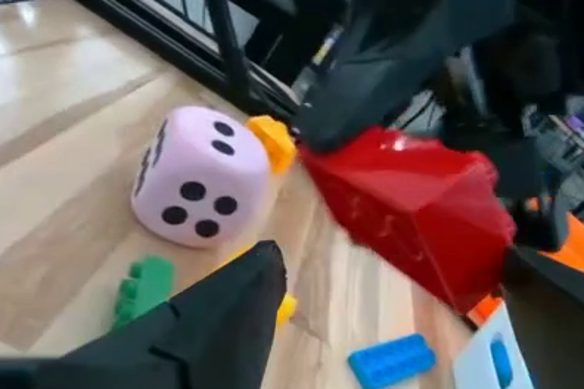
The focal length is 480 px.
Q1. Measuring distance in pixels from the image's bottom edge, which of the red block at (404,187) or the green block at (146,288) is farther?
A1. the red block

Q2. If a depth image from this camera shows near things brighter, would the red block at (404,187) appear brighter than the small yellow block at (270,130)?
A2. yes

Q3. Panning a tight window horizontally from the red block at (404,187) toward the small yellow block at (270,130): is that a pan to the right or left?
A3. left

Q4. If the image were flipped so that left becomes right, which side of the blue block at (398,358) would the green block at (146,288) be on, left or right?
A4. right

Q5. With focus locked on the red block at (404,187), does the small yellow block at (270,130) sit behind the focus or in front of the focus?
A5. behind the focus

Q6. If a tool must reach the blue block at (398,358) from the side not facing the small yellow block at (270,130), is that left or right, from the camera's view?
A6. right

